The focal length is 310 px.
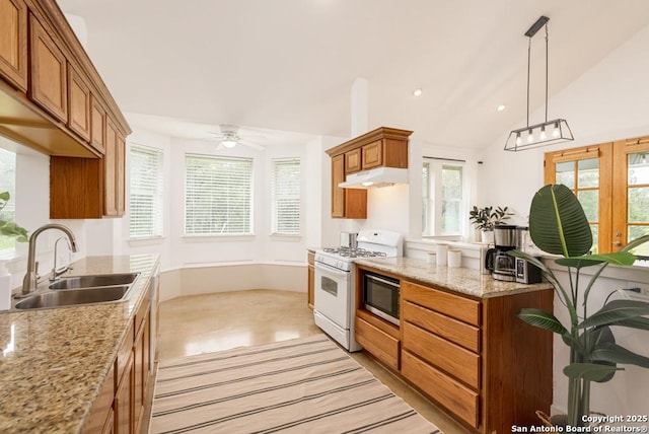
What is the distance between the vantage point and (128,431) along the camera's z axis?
1433 millimetres

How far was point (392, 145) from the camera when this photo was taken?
3238 millimetres

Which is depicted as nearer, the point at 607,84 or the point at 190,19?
the point at 190,19

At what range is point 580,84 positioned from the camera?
471 centimetres

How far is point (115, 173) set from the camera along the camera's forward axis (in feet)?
9.34

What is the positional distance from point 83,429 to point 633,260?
6.35 ft

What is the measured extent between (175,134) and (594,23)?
19.0 feet

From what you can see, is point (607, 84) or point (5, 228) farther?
point (607, 84)

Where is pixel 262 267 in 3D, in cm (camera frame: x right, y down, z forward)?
(-112, 91, 565)

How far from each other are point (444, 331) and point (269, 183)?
4.26m

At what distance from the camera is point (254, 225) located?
570 centimetres

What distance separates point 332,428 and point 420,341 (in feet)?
2.75

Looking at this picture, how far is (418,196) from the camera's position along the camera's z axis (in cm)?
337

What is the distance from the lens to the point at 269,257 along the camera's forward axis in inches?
224

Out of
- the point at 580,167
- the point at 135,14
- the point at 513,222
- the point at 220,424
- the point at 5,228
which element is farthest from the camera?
the point at 513,222

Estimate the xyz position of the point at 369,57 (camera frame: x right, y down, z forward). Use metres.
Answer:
(0.51, -1.79, 3.51)

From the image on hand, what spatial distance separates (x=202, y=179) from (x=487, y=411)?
4999 millimetres

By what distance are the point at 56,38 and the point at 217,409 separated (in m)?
2.37

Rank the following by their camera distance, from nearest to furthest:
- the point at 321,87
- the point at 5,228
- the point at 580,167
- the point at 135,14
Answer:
the point at 5,228 → the point at 135,14 → the point at 321,87 → the point at 580,167

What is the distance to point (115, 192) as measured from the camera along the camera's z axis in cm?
285

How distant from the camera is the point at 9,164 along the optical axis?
2.21 m

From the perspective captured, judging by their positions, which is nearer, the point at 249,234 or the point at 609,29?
the point at 609,29

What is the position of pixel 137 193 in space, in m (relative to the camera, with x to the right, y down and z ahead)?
(-2.78, -0.35, 4.66)
